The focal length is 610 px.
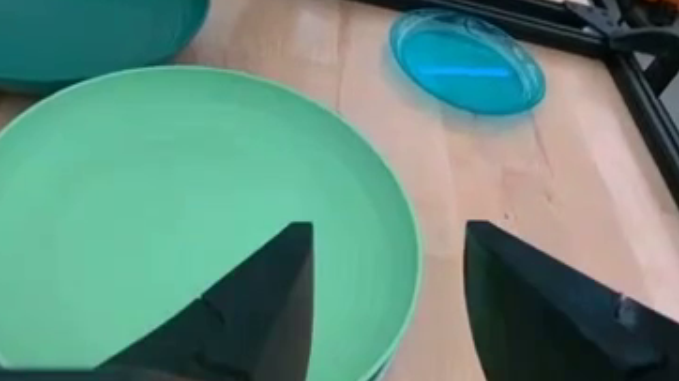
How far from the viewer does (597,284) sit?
3.18 inches

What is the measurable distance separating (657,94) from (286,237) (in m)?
0.675

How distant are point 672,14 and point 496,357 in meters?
3.565

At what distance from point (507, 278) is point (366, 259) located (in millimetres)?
287

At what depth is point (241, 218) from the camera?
380mm

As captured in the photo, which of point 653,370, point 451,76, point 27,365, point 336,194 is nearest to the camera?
point 653,370

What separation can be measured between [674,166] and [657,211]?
0.184 ft

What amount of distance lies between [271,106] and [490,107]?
217mm

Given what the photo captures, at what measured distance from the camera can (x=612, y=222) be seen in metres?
0.493

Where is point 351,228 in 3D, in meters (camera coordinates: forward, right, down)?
(0.388, 0.007, 0.023)

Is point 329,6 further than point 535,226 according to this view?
Yes

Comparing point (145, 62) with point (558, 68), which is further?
point (558, 68)

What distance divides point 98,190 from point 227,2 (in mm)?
259

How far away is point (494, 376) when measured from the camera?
0.305 ft

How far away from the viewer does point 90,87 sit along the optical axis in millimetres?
382

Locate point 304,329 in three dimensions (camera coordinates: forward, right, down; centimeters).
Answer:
(9.3, -0.5, 2.1)

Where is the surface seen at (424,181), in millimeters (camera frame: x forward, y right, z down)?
(466, 65, -8)

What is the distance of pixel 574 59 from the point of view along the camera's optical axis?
0.654 metres

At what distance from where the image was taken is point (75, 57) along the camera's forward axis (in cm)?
44.4

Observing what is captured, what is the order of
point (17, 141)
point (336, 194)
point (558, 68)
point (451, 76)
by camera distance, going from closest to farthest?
point (17, 141) → point (336, 194) → point (451, 76) → point (558, 68)

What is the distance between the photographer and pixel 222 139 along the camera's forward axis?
414 millimetres

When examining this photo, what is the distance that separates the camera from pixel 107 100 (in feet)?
1.277

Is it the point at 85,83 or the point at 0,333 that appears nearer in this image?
the point at 0,333
